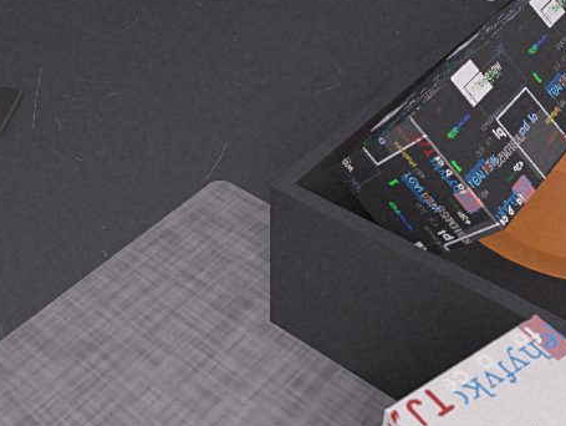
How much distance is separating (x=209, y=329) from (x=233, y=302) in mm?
28

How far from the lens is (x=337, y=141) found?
484 millimetres

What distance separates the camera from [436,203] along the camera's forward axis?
418mm

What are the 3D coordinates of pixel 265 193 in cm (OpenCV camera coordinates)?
(-1.4, -1.5, 63.1)

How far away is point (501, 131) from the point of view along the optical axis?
1.385 feet

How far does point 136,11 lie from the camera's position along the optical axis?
84.6 centimetres

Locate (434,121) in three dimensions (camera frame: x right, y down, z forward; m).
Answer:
(0.074, -0.045, 0.401)

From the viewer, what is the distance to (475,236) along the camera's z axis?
41.5 centimetres

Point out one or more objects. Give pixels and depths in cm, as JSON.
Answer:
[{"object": "box", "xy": [495, 115], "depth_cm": 42.4}]

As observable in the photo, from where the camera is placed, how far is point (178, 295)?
551mm

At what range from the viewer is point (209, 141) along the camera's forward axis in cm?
68.0

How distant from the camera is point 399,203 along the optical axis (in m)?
0.435
